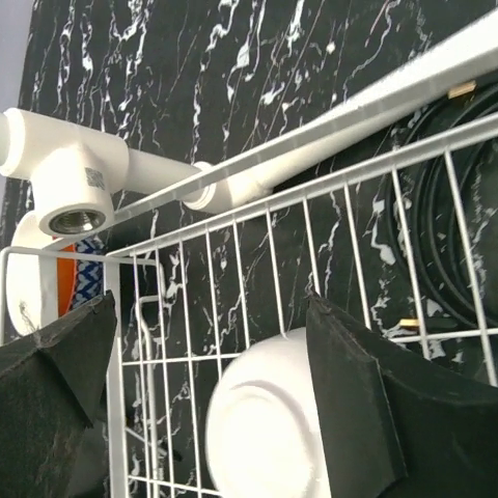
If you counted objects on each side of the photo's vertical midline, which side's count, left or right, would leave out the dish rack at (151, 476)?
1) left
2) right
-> 2
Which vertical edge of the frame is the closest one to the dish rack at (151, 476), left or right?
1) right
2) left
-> 2
